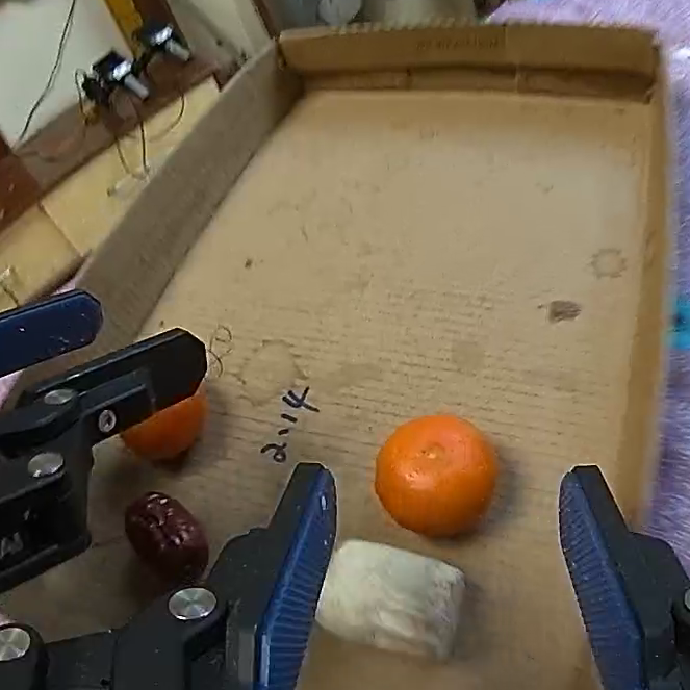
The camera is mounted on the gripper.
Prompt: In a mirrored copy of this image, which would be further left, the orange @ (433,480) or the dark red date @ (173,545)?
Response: the orange

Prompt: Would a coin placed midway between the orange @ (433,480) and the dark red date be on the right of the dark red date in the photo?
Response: yes

